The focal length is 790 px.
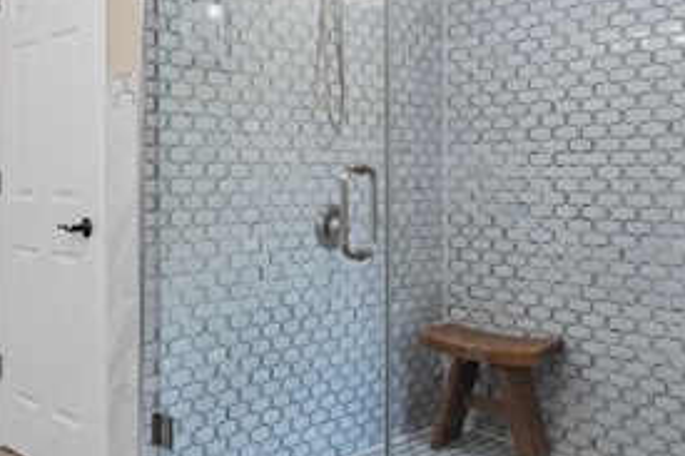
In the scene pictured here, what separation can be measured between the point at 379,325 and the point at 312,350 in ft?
0.82

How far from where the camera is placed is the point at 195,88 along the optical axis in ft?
8.29

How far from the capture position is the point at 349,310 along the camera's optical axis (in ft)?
9.01

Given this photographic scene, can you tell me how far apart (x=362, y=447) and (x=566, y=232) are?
107 centimetres

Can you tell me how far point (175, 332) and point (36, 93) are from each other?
107cm

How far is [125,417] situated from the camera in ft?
8.14

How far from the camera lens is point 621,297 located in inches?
119

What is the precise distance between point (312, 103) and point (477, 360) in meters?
1.11

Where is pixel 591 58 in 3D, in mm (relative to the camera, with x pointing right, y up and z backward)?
(864, 615, -2996)

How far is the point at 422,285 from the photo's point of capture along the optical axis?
2944 mm

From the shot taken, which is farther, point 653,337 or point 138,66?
point 653,337

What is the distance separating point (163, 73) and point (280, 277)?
80cm

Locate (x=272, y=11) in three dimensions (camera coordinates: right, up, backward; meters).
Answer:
(-0.24, 0.73, -2.61)

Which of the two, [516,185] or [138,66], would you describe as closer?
[138,66]

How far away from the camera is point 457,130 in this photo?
120 inches

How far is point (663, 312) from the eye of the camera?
9.66 feet

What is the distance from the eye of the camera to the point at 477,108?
309cm

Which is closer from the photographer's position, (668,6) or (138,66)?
(138,66)

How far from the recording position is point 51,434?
9.24 feet

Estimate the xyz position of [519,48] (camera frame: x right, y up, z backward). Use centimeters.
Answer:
(64, 68, -308)

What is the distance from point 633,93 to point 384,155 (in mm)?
996
